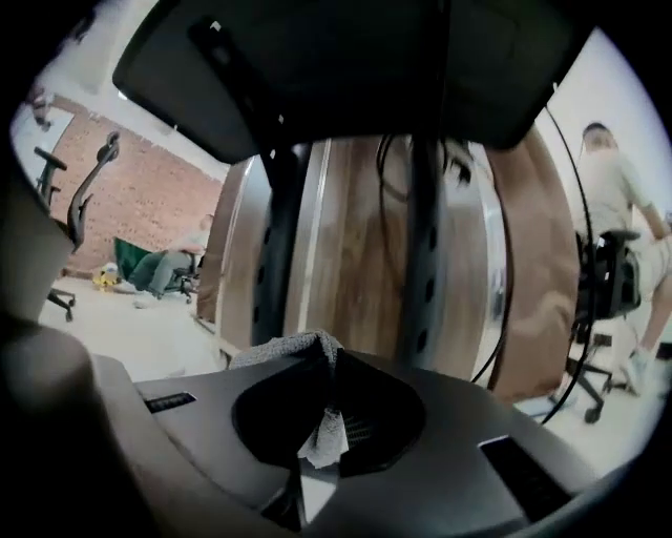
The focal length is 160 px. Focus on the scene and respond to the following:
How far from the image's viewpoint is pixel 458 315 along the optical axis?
0.737 ft

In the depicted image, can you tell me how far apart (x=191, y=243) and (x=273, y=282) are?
7.523ft

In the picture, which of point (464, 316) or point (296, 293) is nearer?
point (464, 316)

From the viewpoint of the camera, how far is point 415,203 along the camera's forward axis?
0.166 m

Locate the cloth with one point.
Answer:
(280, 348)

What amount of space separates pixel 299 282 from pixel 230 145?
302 millimetres

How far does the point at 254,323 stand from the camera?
0.192 m

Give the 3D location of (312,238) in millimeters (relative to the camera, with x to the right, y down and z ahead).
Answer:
(-59, -69, 364)

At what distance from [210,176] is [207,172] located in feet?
0.346

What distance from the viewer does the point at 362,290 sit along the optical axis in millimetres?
305

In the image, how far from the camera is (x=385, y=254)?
29.9 cm

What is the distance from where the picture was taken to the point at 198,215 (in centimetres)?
260.1

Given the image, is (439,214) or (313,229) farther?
(313,229)

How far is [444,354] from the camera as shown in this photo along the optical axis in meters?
0.224

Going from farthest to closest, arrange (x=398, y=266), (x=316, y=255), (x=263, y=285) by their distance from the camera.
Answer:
(x=316, y=255) → (x=398, y=266) → (x=263, y=285)

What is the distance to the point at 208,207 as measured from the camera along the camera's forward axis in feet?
9.103

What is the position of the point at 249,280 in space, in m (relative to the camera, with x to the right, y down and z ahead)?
(-0.261, 0.038, 0.433)

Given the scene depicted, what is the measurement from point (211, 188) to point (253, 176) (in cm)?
365.5
